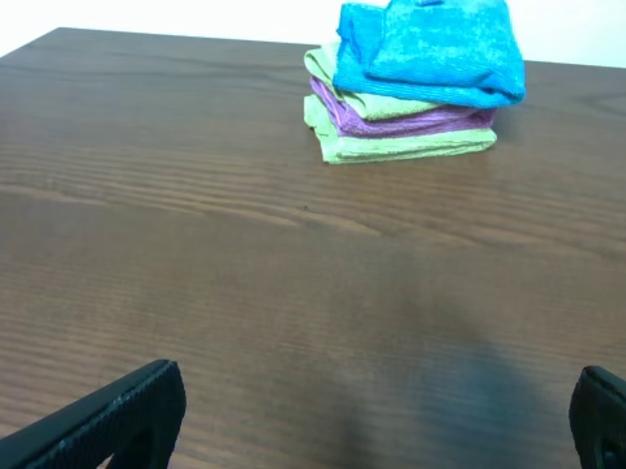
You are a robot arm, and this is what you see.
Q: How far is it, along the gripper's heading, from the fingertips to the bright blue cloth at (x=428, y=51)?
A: roughly 28.6 centimetres
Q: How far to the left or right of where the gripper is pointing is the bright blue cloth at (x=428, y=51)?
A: right by 4.2 centimetres
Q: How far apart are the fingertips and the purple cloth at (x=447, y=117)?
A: roughly 30.3 centimetres
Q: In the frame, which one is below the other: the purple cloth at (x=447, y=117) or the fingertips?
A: the fingertips
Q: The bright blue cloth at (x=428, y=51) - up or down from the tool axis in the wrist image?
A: up
